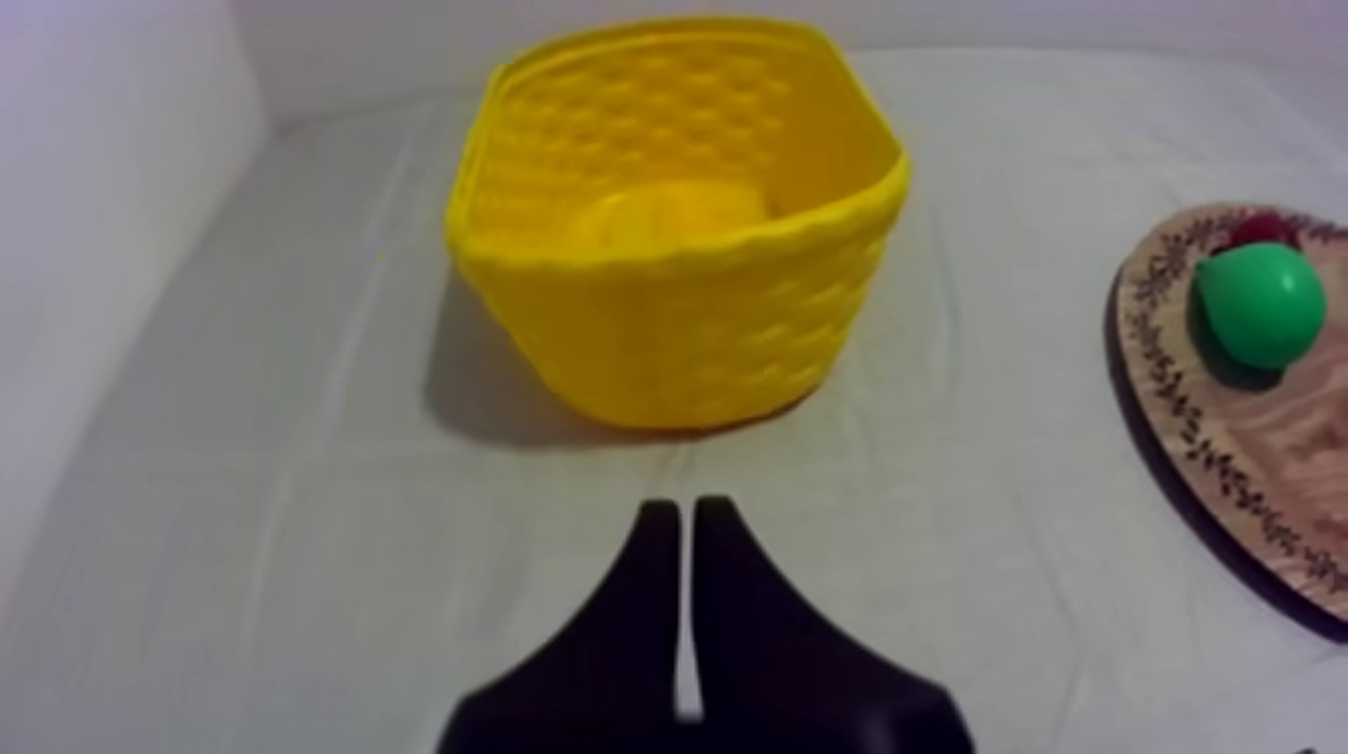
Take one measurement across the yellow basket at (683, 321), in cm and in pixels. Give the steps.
True size ≈ 18.0 cm
Edges: (446, 224), (893, 224)
Size in the image = 893 − 446 = 447 px
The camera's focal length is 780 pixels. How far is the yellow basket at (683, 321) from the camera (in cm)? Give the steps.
Distance from the camera = focal length × true size / size in the image = 780 × 18.0 / 447 = 31.4 cm
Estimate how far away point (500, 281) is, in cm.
29.6
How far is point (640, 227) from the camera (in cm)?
47.4
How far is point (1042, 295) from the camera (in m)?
0.411
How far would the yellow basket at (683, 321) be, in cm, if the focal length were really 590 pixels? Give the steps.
Distance from the camera = focal length × true size / size in the image = 590 × 18.0 / 447 = 23.8 cm
